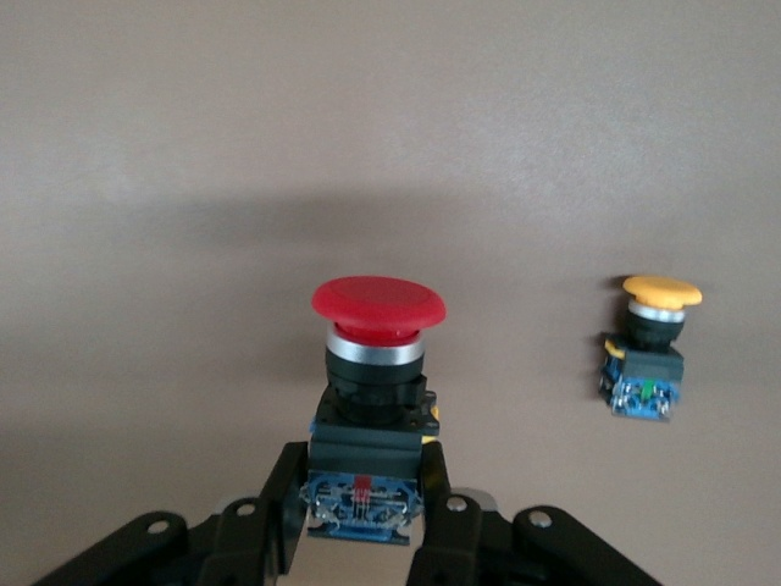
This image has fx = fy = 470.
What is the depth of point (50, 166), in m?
0.296
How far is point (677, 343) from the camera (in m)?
0.281
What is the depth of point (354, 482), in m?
0.143
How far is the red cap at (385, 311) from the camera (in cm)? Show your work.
Actual size ~ 3.8 cm
Edges: (316, 311), (446, 311)
Size in pixels = 446 - 316 = 130 px
Depth = focal length * actual size / size in pixels = 470 * 3.8 / 130 = 13.7 cm
